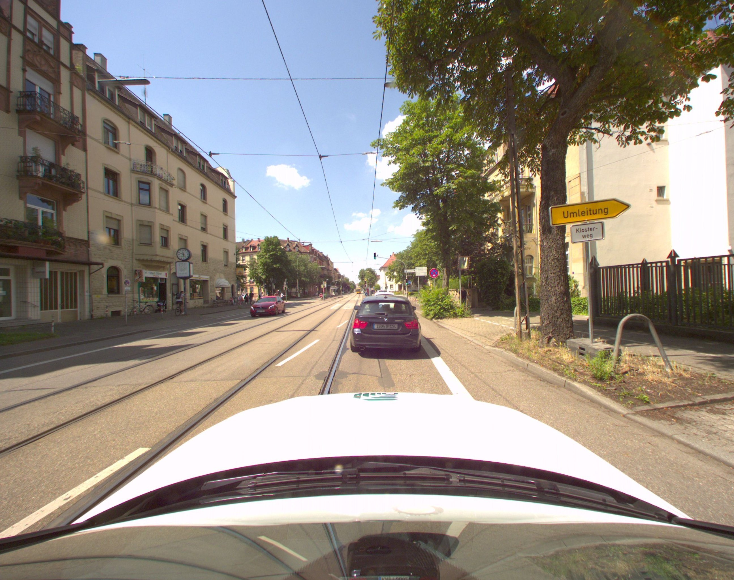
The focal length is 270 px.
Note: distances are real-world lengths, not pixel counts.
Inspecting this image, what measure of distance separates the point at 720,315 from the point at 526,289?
4.64 metres

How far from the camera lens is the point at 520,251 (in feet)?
23.9

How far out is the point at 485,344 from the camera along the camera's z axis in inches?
303

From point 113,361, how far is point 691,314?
1602cm

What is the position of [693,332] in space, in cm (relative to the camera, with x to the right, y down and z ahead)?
(805, 109, 688)

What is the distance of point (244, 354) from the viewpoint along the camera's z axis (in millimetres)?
6918

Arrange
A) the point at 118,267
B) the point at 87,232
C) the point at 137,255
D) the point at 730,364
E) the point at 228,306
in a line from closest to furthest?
the point at 730,364 → the point at 87,232 → the point at 118,267 → the point at 137,255 → the point at 228,306

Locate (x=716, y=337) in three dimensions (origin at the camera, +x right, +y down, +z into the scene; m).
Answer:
(8.08, 1.14, 6.44)

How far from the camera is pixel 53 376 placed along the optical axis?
18.3 ft

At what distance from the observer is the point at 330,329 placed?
11221mm

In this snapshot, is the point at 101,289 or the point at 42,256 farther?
the point at 101,289

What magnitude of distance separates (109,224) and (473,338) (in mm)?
25392

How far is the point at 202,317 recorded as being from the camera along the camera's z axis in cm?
2137

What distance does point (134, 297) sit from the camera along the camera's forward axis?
2120cm

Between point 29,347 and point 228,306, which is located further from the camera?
point 228,306

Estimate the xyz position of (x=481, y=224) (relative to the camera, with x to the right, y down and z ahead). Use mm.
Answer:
(6041, -3493, 15122)

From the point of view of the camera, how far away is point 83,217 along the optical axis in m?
17.7

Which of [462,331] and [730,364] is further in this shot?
[462,331]

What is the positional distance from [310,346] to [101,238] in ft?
68.5

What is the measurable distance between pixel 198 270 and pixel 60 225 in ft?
45.4

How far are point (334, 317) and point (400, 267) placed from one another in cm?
4047

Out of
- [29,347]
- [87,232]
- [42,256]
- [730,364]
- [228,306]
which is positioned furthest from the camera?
[228,306]

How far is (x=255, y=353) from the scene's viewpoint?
6.99 m
